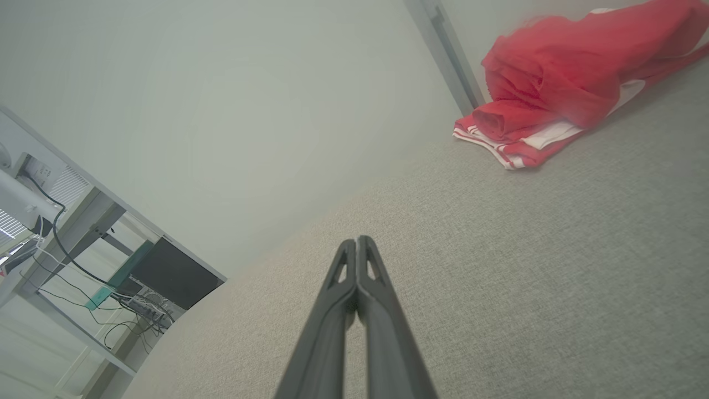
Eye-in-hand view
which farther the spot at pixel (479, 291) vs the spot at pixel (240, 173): The spot at pixel (240, 173)
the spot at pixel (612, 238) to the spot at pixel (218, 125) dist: 80.8 centimeters
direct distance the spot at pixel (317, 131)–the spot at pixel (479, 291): 63.9 centimeters
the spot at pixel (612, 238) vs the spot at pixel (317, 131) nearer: The spot at pixel (612, 238)
